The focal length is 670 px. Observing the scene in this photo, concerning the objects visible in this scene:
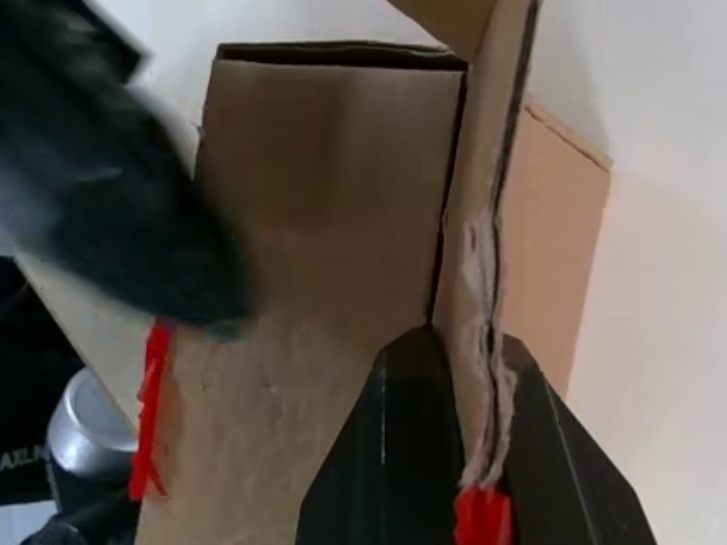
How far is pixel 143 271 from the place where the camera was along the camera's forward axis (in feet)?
0.39

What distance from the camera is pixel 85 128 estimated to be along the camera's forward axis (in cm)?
11.4

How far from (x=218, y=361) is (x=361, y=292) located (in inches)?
1.42

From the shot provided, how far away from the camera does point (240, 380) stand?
0.12 metres

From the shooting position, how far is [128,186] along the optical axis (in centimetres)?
11.3

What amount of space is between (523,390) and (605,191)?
127mm

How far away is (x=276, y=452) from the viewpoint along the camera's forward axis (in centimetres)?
11.7

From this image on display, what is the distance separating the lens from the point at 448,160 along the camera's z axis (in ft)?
0.35

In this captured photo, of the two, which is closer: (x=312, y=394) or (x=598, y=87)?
(x=312, y=394)

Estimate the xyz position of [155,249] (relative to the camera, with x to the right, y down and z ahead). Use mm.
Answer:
(-36, -4, 119)

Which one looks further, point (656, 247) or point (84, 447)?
point (84, 447)

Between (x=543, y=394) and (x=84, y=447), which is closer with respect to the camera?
(x=543, y=394)

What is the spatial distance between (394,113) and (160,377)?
2.96 inches

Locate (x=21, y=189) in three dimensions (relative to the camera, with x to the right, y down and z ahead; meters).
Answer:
(-0.056, -0.014, 0.115)

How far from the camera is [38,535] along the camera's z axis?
0.34m

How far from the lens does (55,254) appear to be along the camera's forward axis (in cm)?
11.8

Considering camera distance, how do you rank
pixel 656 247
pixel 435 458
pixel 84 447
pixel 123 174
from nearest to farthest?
1. pixel 435 458
2. pixel 123 174
3. pixel 656 247
4. pixel 84 447

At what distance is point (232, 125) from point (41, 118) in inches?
1.25

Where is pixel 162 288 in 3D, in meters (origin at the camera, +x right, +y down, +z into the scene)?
(-0.035, 0.003, 0.122)

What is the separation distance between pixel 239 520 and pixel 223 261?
4.6 cm

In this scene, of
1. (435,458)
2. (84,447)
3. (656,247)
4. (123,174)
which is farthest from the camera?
(84,447)

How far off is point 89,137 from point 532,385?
8.2 cm

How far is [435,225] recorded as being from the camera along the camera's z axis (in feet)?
0.35
